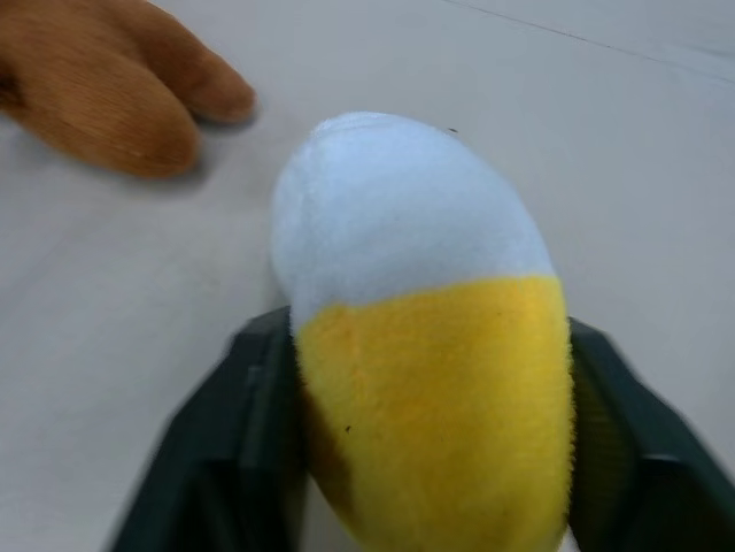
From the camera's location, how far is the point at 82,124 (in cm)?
12.3

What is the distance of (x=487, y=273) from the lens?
0.228ft

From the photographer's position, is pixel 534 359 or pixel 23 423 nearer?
pixel 534 359

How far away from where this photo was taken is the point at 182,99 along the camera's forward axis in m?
0.151

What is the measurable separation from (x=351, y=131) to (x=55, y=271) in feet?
0.295

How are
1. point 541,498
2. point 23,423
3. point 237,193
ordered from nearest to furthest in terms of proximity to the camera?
point 541,498 < point 23,423 < point 237,193

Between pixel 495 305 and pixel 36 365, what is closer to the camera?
pixel 495 305

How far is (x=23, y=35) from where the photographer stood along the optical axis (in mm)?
120

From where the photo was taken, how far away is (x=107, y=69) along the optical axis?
4.89 inches

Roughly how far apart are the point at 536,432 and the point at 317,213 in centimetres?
4.9

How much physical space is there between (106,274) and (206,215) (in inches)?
1.27

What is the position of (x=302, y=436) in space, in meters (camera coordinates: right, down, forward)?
(-0.010, 0.026, 0.072)

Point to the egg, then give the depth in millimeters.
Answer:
(425, 335), 65 millimeters

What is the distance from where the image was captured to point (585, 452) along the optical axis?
67 millimetres

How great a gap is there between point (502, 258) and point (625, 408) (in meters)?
0.027

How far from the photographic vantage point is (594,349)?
7.2 cm

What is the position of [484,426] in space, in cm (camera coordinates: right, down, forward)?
(1.7, 2.1, 6.3)

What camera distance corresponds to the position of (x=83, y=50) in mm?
123
